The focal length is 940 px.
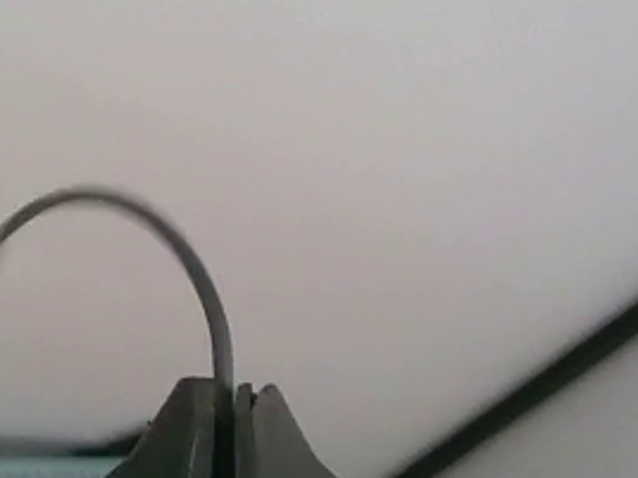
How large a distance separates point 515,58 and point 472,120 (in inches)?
2.22

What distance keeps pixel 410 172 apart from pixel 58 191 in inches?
10.65

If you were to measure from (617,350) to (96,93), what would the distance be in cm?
73.3

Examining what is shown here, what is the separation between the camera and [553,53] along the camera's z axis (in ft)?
2.24

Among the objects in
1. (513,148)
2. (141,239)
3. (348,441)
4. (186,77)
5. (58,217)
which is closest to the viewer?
(186,77)

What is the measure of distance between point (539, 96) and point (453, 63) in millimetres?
98

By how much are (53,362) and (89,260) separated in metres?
0.12

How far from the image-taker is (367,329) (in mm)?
878

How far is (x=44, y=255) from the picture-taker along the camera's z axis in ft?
2.06

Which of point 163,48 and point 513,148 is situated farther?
point 513,148

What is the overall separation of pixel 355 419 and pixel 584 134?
0.41 meters

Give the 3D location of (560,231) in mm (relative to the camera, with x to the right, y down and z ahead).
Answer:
(219, -5, 881)

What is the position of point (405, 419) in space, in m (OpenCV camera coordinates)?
(0.097, 0.207, 1.070)

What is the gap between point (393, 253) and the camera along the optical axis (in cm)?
80.0

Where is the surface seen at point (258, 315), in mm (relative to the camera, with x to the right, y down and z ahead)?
(-53, 65, 788)

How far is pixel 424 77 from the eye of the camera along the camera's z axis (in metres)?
0.65

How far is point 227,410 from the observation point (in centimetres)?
12.4

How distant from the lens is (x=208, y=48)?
55.1cm

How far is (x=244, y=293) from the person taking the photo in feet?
2.48

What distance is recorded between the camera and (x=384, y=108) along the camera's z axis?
2.144 feet

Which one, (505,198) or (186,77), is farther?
(505,198)

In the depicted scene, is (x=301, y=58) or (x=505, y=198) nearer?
(x=301, y=58)

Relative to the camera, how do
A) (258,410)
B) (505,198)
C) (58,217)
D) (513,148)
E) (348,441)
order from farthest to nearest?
1. (348,441)
2. (505,198)
3. (513,148)
4. (58,217)
5. (258,410)
